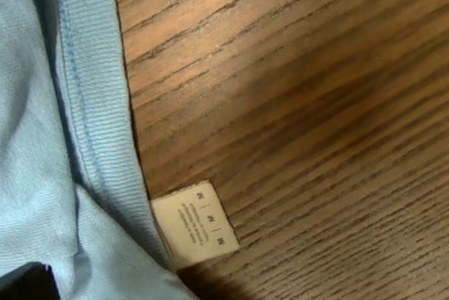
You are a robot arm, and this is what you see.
Prompt: Can you tell me whether moving the gripper 10 cm forward would bring its fingertips beyond the white label?
A: No
B: Yes
Response: B

Prompt: How should the gripper move sideways to get away from the white label: to the left or to the right?
A: left
B: right
Response: B

